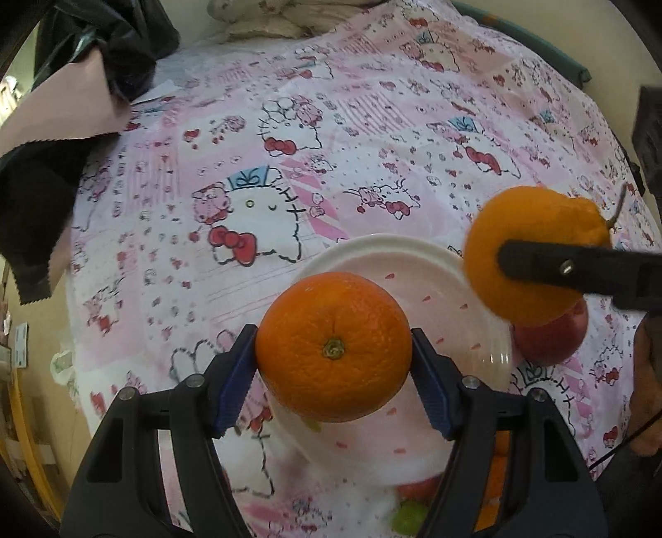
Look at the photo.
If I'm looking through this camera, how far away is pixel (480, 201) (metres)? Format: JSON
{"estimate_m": 0.27}

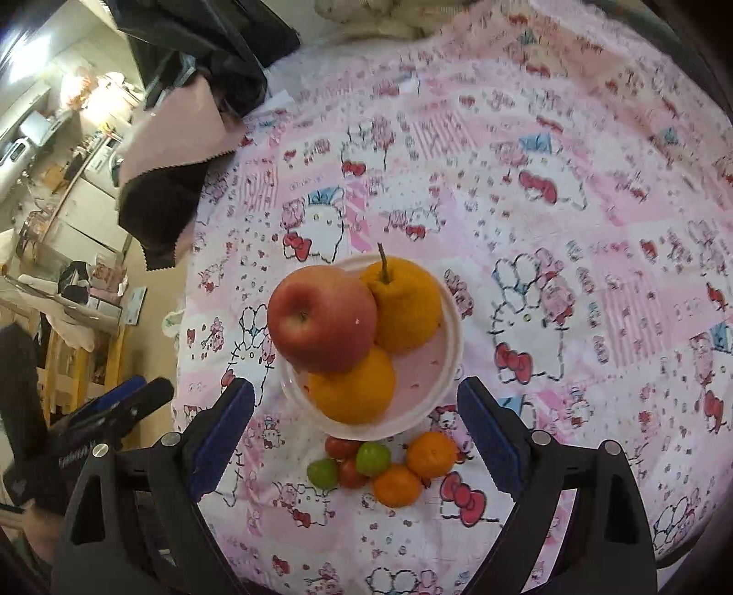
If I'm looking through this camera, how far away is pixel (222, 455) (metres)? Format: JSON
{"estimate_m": 0.08}

